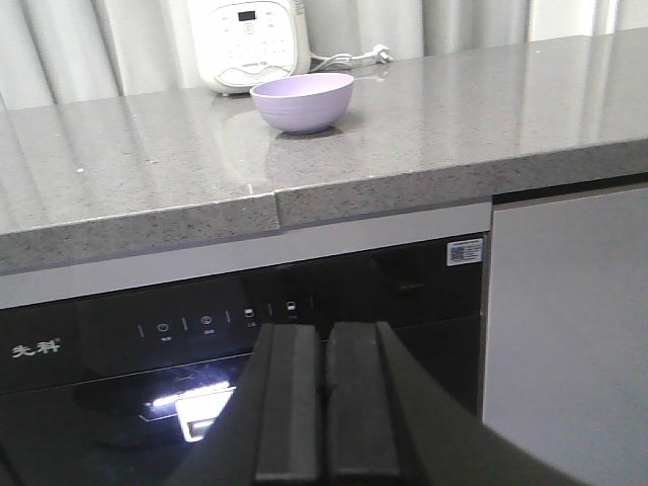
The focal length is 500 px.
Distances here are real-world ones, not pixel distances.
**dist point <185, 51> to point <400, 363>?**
About 1.04 meters apart.

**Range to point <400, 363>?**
Somewhere near 0.10 meters.

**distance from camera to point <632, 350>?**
Around 0.66 meters.

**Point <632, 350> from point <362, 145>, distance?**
Straight line: 0.44 meters.

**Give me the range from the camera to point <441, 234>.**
Approximately 0.54 meters.

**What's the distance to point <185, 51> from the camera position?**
I'd estimate 1.02 meters.

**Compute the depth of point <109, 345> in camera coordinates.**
That's 0.54 meters.

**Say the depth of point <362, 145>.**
I'd estimate 0.58 meters.

